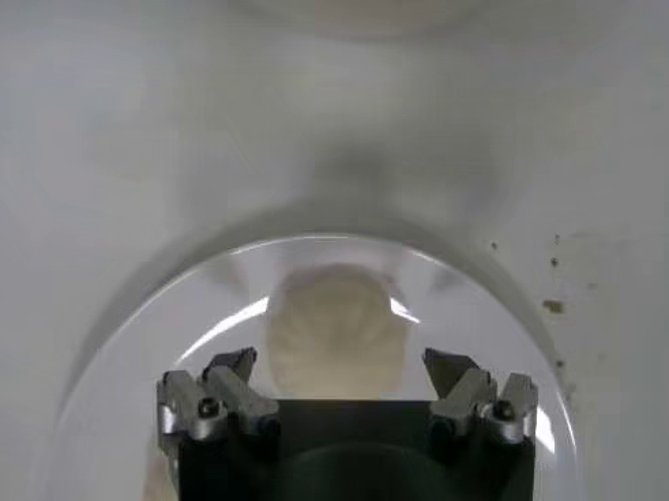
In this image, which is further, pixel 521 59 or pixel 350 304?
pixel 521 59

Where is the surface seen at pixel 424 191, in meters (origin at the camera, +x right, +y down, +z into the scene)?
(0.058, -0.038, 0.296)

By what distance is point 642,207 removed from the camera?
0.317m

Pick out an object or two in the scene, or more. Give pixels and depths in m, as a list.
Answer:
- bun (333,331): 0.272 m

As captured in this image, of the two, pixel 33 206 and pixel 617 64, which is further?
pixel 617 64

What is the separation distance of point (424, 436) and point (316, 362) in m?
0.129

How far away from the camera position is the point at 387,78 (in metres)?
0.298

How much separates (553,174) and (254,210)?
0.202 m

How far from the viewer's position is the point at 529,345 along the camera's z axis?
285 millimetres

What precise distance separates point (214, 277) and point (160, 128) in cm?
10.1

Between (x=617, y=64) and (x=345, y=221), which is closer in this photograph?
(x=345, y=221)

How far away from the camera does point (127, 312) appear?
26.7 cm

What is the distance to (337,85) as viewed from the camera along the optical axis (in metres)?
0.293

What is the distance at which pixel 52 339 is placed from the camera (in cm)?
26.0

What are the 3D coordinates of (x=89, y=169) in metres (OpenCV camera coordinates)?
(-0.150, -0.049, 0.270)

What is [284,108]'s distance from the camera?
288mm

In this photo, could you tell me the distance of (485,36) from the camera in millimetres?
309

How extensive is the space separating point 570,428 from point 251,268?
8.85 inches
